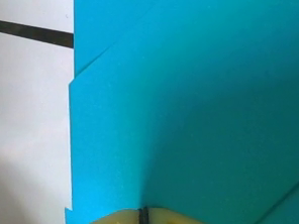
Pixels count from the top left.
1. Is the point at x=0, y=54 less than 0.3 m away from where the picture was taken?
yes
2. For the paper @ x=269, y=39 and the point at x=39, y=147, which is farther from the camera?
the point at x=39, y=147
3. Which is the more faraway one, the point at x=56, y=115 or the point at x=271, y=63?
the point at x=56, y=115
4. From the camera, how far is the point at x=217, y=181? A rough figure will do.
0.08 m
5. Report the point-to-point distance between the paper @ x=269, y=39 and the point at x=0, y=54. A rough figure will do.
0.10 m
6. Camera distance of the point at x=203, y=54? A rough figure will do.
0.07 m
